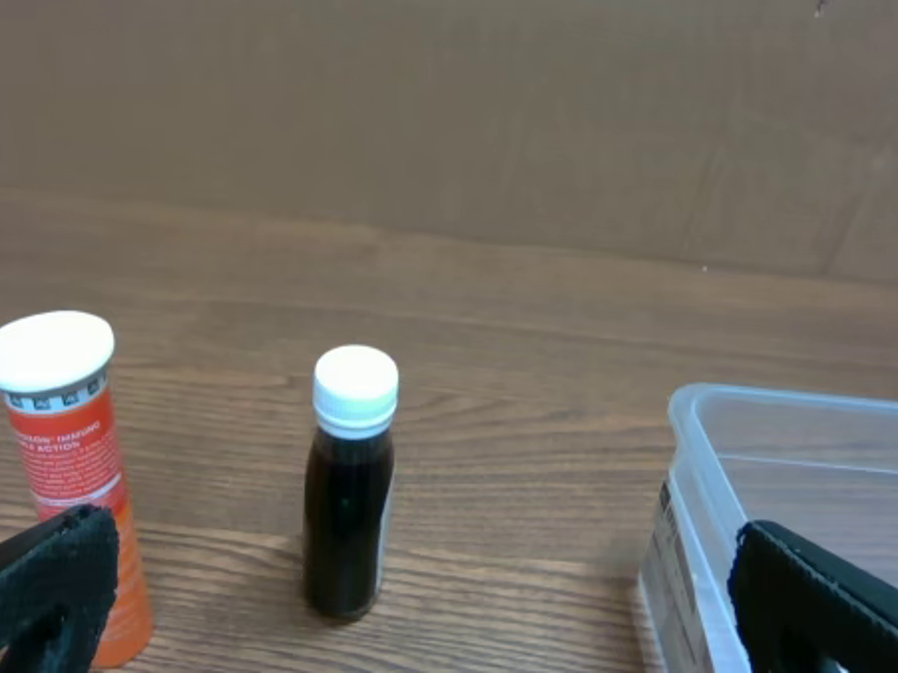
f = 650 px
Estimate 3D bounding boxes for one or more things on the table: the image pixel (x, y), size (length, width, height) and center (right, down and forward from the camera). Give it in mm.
black bottle: [351, 462]; [33, 29, 111]; [-37, 62, 246] mm

